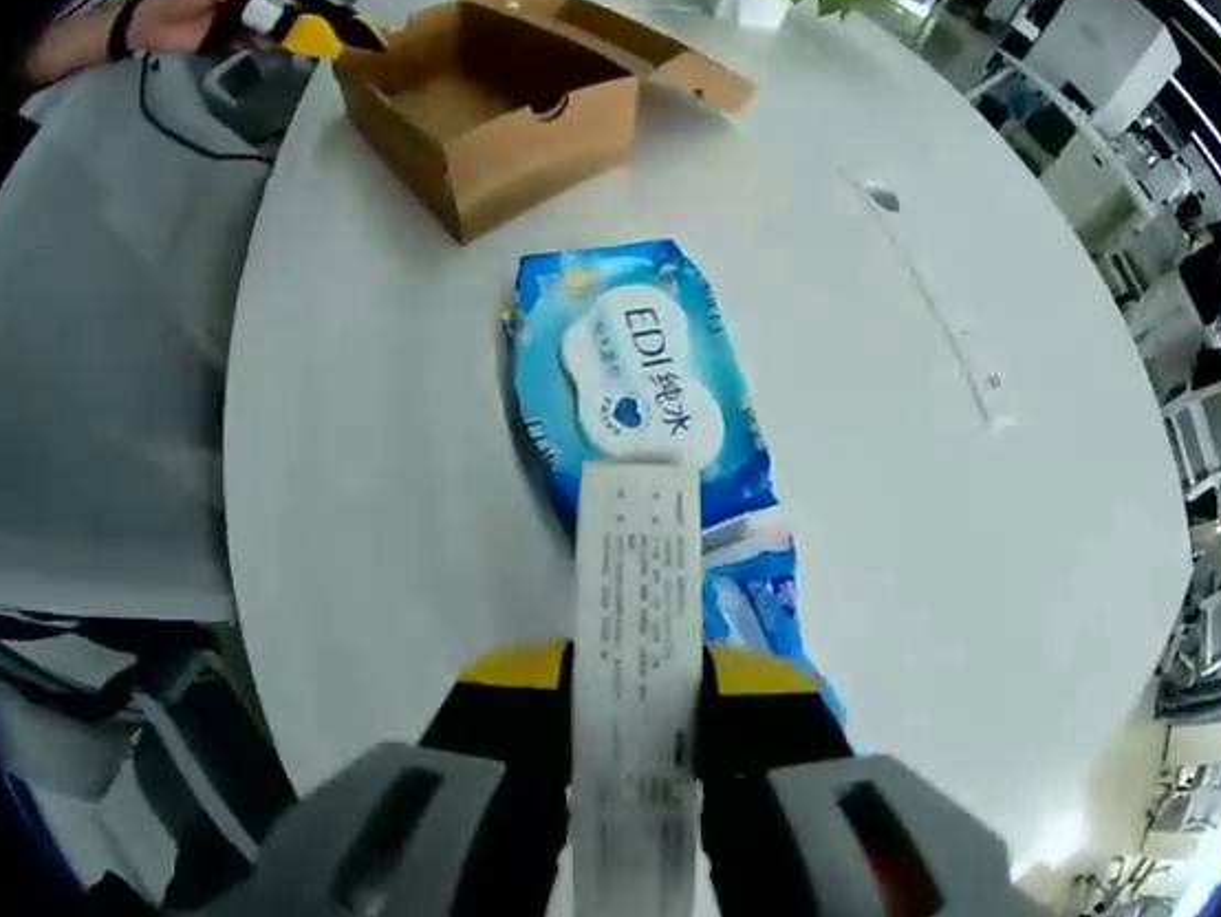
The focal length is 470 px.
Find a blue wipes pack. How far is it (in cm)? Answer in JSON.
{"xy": [620, 344], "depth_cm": 24.0}
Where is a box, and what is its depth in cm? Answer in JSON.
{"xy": [496, 102], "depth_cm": 35.4}
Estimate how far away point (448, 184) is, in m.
0.243
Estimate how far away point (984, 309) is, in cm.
36.0
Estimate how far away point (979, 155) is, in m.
0.507
